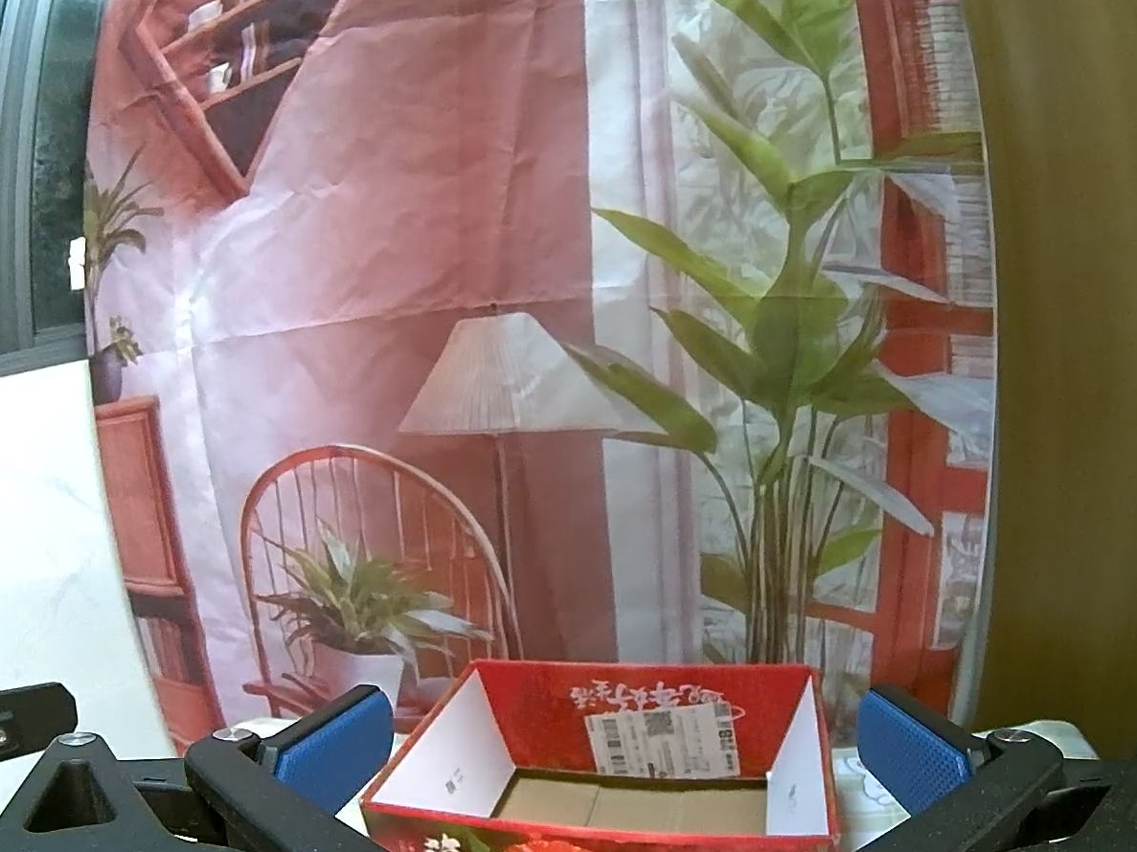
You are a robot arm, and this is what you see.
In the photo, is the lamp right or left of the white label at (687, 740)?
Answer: left
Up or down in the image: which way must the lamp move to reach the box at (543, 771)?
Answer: down
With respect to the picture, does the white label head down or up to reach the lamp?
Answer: up
